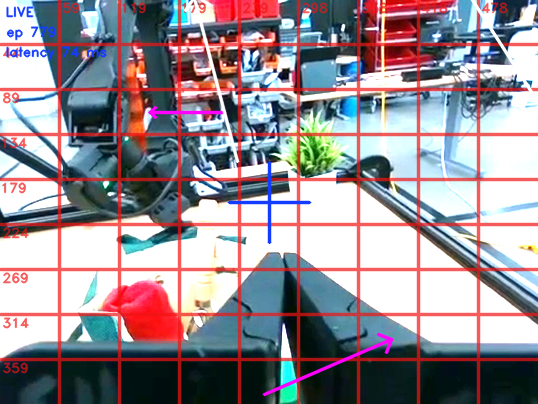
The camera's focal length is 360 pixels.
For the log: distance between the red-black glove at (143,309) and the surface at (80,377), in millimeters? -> Close to 255 millimetres.
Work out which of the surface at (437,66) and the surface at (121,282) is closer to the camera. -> Going with the surface at (121,282).
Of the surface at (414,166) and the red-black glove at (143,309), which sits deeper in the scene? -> The surface at (414,166) is the farther one.
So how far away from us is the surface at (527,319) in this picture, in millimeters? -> About 414 millimetres.
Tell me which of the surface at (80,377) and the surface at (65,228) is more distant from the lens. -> My answer is the surface at (65,228).
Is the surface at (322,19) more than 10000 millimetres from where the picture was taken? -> Nope.
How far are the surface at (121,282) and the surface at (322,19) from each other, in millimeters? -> About 4950 millimetres apart.
